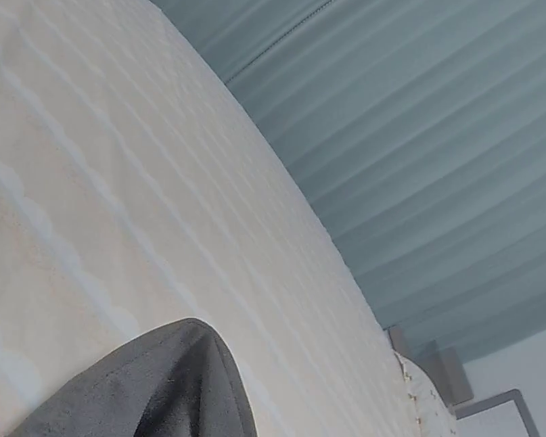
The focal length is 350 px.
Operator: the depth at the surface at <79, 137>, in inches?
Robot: ~10.1 inches
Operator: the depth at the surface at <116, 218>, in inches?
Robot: ~9.5 inches
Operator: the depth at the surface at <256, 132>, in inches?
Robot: ~43.2 inches
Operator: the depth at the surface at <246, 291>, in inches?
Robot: ~14.9 inches
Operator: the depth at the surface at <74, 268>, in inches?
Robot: ~7.0 inches
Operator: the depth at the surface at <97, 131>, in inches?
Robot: ~11.3 inches
